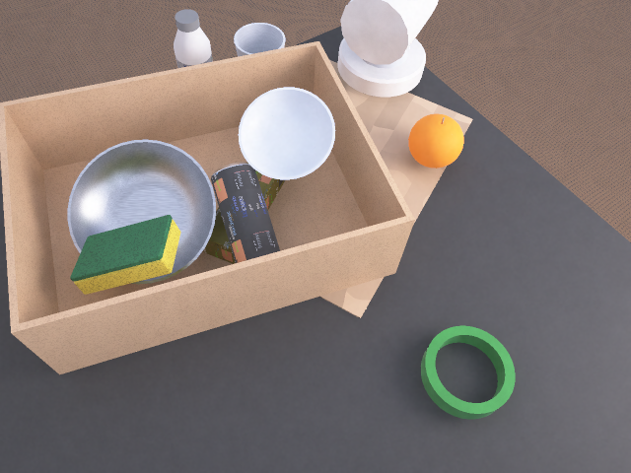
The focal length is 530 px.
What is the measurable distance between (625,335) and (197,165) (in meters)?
0.545

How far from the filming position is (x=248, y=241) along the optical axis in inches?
23.09

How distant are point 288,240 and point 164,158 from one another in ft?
0.595

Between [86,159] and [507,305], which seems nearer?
[507,305]

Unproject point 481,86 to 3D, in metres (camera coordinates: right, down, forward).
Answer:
(0.610, -0.552, 1.949)

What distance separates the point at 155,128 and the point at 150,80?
82 millimetres

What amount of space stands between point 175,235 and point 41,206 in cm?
20.7

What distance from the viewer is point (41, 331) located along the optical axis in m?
0.489

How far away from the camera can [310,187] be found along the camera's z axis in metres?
0.721

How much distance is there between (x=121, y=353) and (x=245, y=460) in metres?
0.178

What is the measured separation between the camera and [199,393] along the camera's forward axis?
57.3 cm

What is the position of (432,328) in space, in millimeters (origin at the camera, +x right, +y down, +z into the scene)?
(138, 109, 626)

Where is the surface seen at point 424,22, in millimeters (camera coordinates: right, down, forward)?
(156, -307, 761)

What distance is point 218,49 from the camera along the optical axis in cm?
199.1

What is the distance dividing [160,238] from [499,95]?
168.8cm

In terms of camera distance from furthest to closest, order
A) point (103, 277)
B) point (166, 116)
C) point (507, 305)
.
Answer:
point (166, 116) → point (507, 305) → point (103, 277)

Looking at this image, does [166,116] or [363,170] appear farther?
[166,116]

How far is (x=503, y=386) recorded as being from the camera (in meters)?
0.568

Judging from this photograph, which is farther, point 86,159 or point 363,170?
point 86,159

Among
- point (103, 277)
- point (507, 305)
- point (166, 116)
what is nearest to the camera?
point (103, 277)

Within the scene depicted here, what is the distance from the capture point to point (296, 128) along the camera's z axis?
64.2 cm

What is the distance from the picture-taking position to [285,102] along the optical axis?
641mm

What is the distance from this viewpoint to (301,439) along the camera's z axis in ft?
1.815
